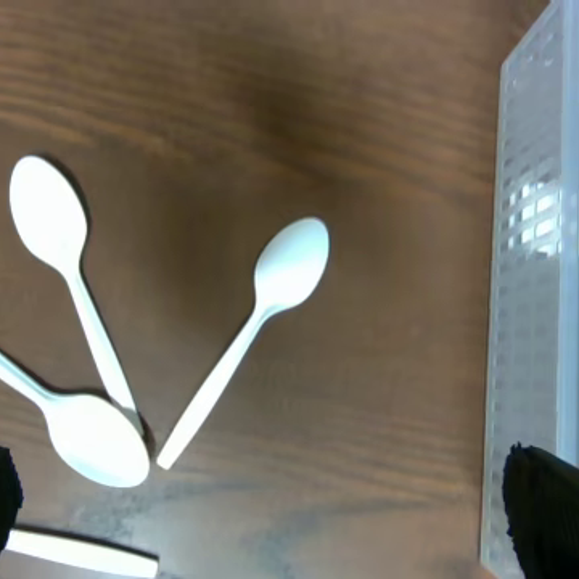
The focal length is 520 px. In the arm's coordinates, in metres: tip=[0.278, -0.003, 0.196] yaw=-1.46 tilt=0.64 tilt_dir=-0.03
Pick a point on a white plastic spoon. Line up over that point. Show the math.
White plastic spoon: pixel (295, 254)
Going straight down, the gripper lands at: (214, 412)
Offset right in the picture ≈ 0.047 m
Offset up in the picture ≈ 0.092 m
Picture right, in the arm's axes = (cos(yaw), sin(yaw)) = (cos(-1.46), sin(-1.46)) = (0.111, -0.994)
Picture up, in the arm's axes = (-sin(yaw), cos(yaw)) = (0.994, 0.111)
Move = offset right * picture right + offset up * picture up = 0.047 * (0.111, -0.994) + 0.092 * (0.994, 0.111) = (0.097, -0.037) m
Target = tip + move = (0.278, -0.003) + (0.097, -0.037) = (0.375, -0.040) m
Length of the move = sqrt(0.097^2 + (-0.037)^2) = 0.104 m
Lined up already (within 0.02 m)? 0.104 >= 0.02, so no
